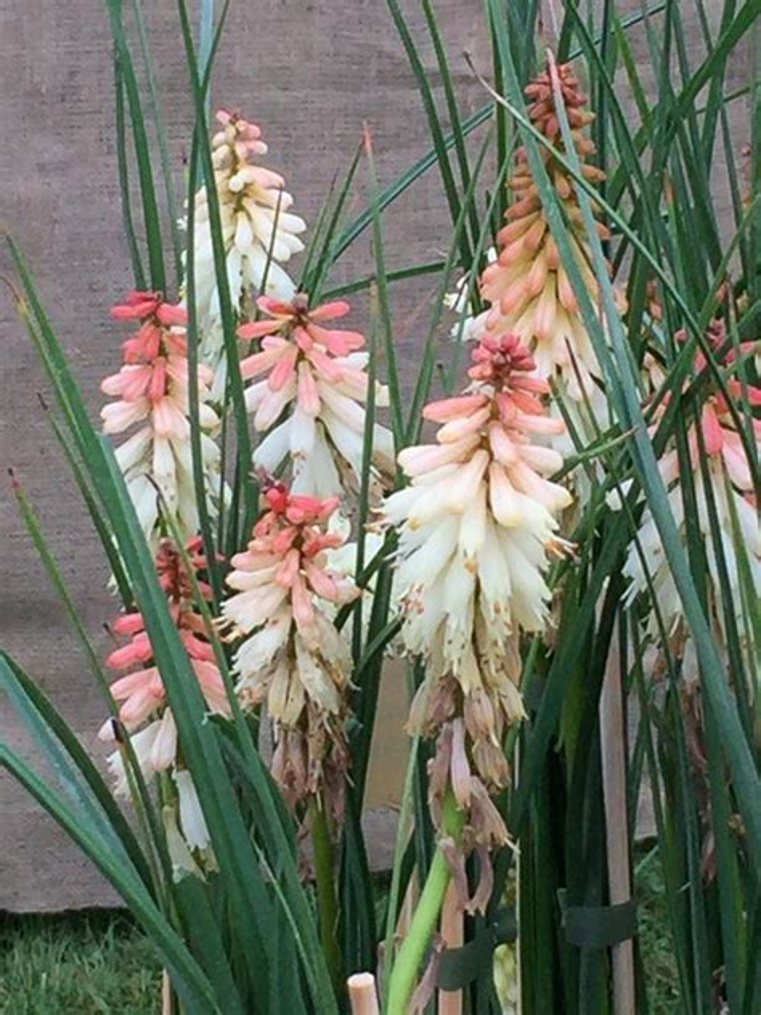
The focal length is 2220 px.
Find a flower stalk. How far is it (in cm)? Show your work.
Location: (326, 893)
Edges: (317, 798), (337, 996)
Apparent size = √((337 − 317)² + (996 − 798)²) = 199 px
True size ≈ 8.3 cm
Distance from the camera = focal length × true size / apparent size = 2220 × 8.3 / 199 = 92.6 cm
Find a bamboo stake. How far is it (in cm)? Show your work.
Location: (617, 819)
Edges: (614, 633), (623, 1012)
Apparent size = √((623 − 614)² + (1012 − 633)²) = 379 px
True size ≈ 17.0 cm
Distance from the camera = focal length × true size / apparent size = 2220 × 17.0 / 379 = 99.6 cm
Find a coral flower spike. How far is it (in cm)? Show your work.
Location: (476, 570)
Edges: (466, 845), (490, 334)
Apparent size = √((490 − 466)² + (845 − 334)²) = 512 px
True size ≈ 18.7 cm
Distance from the camera = focal length × true size / apparent size = 2220 × 18.7 / 512 = 81.1 cm
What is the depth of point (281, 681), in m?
0.86
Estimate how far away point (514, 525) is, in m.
0.80
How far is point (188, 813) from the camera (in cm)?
90.2
